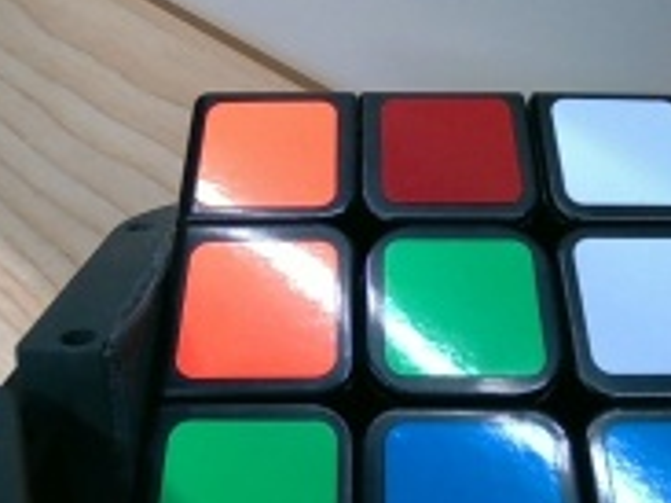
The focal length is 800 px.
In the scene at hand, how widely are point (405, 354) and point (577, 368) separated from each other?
17 millimetres

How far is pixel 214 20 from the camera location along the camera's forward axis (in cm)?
20.2

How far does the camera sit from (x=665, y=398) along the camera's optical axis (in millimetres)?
75

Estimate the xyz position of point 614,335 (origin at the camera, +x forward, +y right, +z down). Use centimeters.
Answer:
(7.9, 2.8, 0.8)

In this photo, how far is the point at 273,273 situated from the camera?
0.086 meters

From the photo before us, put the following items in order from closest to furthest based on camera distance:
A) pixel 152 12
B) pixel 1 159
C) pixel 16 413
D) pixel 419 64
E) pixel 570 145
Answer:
1. pixel 16 413
2. pixel 570 145
3. pixel 419 64
4. pixel 1 159
5. pixel 152 12

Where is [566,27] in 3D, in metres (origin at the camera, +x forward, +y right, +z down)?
(0.120, 0.036, -0.034)

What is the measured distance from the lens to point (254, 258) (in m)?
0.087

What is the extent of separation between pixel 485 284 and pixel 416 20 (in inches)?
2.96

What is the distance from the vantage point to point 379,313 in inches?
3.25

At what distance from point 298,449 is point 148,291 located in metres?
0.022

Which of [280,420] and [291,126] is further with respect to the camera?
[291,126]

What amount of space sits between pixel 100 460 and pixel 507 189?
51mm

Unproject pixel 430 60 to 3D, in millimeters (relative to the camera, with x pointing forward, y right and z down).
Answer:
(150, 18, -36)

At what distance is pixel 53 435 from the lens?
73 mm

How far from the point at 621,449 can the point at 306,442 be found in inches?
1.14

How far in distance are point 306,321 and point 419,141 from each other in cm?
2.7

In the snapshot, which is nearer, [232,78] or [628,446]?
[628,446]

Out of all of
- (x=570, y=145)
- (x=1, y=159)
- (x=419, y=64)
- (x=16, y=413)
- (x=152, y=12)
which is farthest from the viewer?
(x=152, y=12)

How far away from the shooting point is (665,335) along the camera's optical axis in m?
0.079

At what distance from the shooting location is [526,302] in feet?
0.269

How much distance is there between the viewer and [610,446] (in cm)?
7.2
